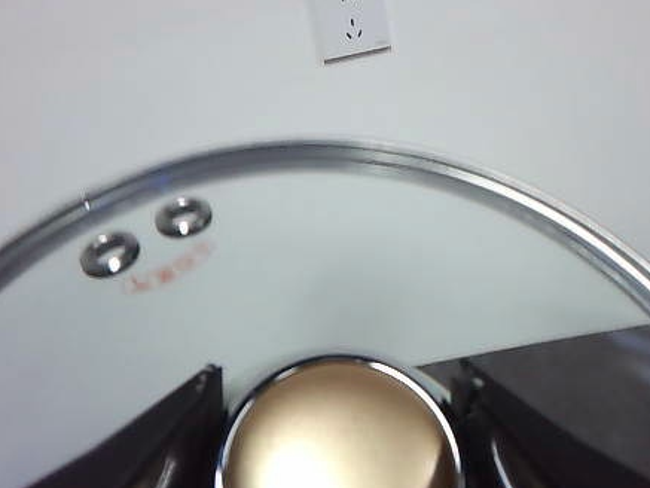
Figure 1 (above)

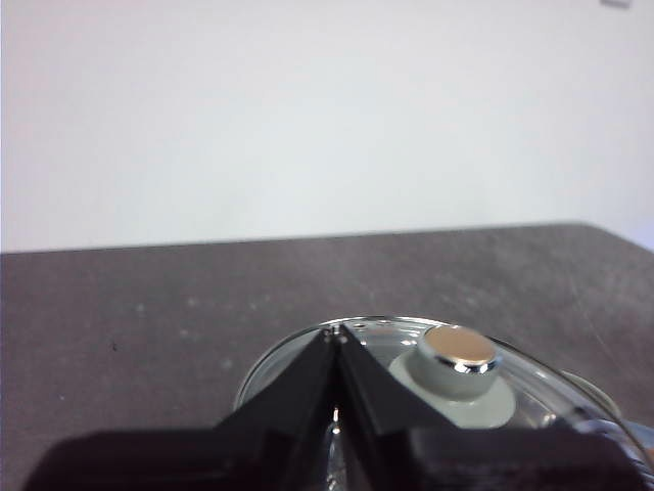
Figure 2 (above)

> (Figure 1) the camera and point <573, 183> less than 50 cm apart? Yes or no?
no
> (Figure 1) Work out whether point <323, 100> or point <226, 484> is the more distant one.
point <323, 100>
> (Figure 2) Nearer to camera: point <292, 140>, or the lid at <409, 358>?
lid at <409, 358>
